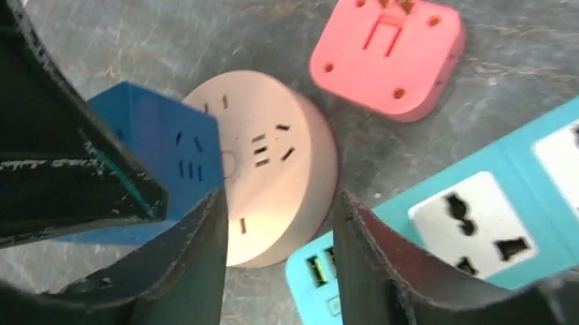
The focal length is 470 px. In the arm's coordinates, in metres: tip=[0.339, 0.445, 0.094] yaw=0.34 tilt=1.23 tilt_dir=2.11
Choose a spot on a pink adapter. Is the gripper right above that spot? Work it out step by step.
Pink adapter: pixel (388, 53)
Spot straight below the gripper: (368, 224)
Gap right in the picture ≈ 0.020 m
Gap up in the picture ≈ 0.076 m
Picture right, in the arm's axes = (cos(yaw), sin(yaw)) = (cos(0.34), sin(0.34)) = (0.943, 0.333)
Picture up, in the arm's axes = (-sin(yaw), cos(yaw)) = (-0.333, 0.943)
Move = gap right · picture right + gap up · picture up = 0.020 · (0.943, 0.333) + 0.076 · (-0.333, 0.943) = (-0.006, 0.078) m
Goal = tip + move = (0.339, 0.445) + (-0.006, 0.078) = (0.333, 0.523) m
Length of the move = √((-0.006)² + 0.078²) = 0.078 m
Lined up (within 0.02 m)? 0.078 ≥ 0.02, so no
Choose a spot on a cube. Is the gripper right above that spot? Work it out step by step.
Cube: pixel (175, 149)
Spot straight below the gripper: (368, 224)
Gap right in the picture ≈ -0.068 m
Gap up in the picture ≈ 0.032 m
Picture right, in the arm's axes = (cos(yaw), sin(yaw)) = (cos(0.34), sin(0.34)) = (0.943, 0.333)
Picture up, in the arm's axes = (-sin(yaw), cos(yaw)) = (-0.333, 0.943)
Move = gap right · picture right + gap up · picture up = -0.068 · (0.943, 0.333) + 0.032 · (-0.333, 0.943) = (-0.075, 0.008) m
Goal = tip + move = (0.339, 0.445) + (-0.075, 0.008) = (0.264, 0.453) m
Length of the move = √((-0.075)² + 0.008²) = 0.075 m
Lined up (within 0.02 m)? 0.075 ≥ 0.02, so no
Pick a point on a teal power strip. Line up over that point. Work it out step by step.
Teal power strip: pixel (563, 165)
Spot straight below the gripper: (368, 224)
Gap right in the picture ≈ 0.082 m
Gap up in the picture ≈ 0.010 m
Picture right, in the arm's axes = (cos(yaw), sin(yaw)) = (cos(0.34), sin(0.34)) = (0.943, 0.333)
Picture up, in the arm's axes = (-sin(yaw), cos(yaw)) = (-0.333, 0.943)
Move = gap right · picture right + gap up · picture up = 0.082 · (0.943, 0.333) + 0.010 · (-0.333, 0.943) = (0.074, 0.037) m
Goal = tip + move = (0.339, 0.445) + (0.074, 0.037) = (0.413, 0.482) m
Length of the move = √(0.074² + 0.037²) = 0.083 m
Lined up already (within 0.02 m)? 0.083 ≥ 0.02, so no
